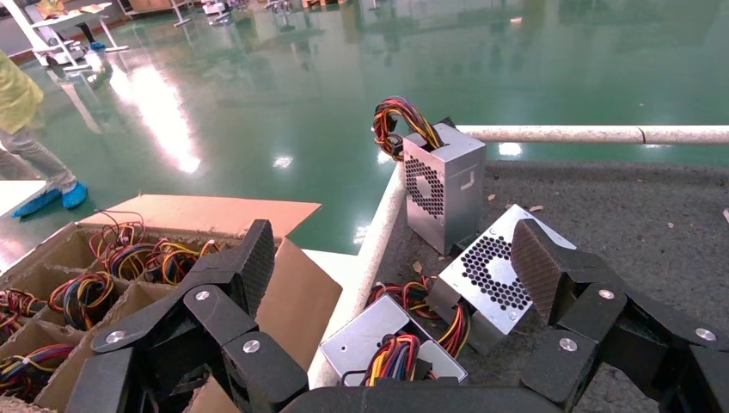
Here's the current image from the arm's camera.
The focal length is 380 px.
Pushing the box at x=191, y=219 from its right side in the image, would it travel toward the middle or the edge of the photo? the edge
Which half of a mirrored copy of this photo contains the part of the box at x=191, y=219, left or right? right
